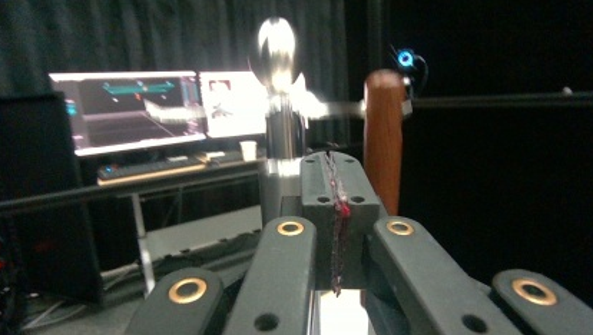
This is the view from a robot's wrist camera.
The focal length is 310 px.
- nearer of the post at <281, 148> and pixel <138, 241>: The post at <281, 148>
- range offset pixel <244, 241> behind pixel <421, 179>: 0.87 m
- measured depth of pixel <123, 309>: 1.65 m
